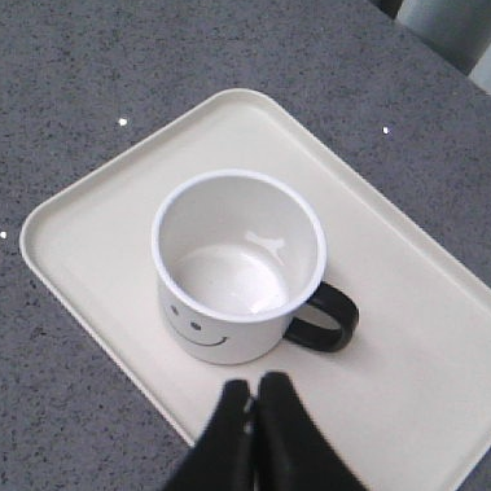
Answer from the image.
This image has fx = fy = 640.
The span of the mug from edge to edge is eighty-nine millimetres.
